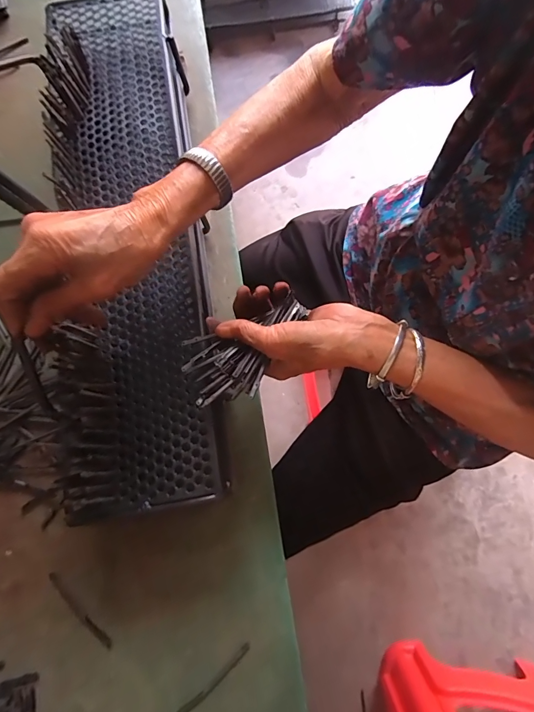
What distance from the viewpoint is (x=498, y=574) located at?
87.8 cm

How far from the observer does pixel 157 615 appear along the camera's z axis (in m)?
0.40

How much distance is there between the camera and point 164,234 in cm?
29.7

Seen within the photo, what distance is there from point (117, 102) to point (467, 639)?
48.37 inches

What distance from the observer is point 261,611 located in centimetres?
38.3

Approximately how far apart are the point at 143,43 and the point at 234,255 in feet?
0.89

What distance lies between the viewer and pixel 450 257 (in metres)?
0.29

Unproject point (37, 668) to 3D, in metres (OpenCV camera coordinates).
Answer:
(-0.224, 0.311, 0.401)

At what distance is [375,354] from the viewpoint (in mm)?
279

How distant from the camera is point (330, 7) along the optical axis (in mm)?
1224

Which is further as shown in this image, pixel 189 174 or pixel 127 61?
pixel 127 61

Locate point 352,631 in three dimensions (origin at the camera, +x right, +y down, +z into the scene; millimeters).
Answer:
(217, 665, 900)

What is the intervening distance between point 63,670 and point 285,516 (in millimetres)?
266

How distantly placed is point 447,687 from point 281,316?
91.6 cm

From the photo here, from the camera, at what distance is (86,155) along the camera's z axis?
1.373 ft

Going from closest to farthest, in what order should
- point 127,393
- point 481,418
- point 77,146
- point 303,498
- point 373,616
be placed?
point 481,418, point 127,393, point 77,146, point 303,498, point 373,616

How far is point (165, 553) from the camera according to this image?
41.2 cm

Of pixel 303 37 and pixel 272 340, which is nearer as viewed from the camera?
pixel 272 340

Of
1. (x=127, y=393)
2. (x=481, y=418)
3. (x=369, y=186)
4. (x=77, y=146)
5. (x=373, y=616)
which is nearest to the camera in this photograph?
(x=481, y=418)

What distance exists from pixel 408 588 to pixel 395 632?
10.0 centimetres

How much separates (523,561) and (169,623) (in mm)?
917

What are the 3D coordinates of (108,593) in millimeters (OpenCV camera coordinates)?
(-160, 246, 408)

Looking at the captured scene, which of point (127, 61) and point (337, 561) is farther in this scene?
point (337, 561)
